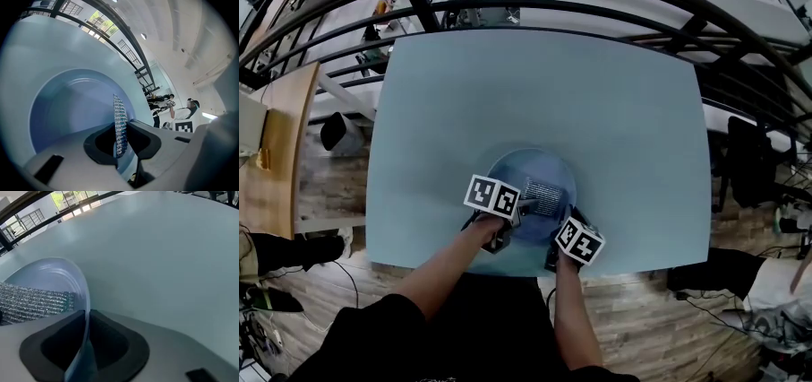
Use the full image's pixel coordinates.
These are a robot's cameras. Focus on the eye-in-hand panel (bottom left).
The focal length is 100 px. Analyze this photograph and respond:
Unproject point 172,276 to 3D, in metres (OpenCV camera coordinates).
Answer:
(0.082, -0.013, 0.160)

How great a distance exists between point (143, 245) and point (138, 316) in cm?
14.6

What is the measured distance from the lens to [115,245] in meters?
0.227

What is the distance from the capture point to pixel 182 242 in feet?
0.644

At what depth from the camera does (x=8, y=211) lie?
0.913 ft

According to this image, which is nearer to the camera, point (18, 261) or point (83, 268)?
point (83, 268)

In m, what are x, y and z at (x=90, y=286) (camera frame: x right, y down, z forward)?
(-0.049, 0.001, 0.172)

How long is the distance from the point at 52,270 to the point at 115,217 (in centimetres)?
30.6

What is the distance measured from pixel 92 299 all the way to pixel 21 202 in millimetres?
749

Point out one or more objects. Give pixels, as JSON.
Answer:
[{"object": "scrubber", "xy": [28, 300]}]

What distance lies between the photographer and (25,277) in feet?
0.528

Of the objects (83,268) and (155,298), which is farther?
(83,268)

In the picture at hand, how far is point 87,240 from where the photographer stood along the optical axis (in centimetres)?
26.5

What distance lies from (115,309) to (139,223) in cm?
25.4

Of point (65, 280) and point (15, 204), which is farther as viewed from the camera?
point (15, 204)

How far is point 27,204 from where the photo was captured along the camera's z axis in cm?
33.2

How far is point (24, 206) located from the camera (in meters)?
0.325

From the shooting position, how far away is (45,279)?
0.551 feet
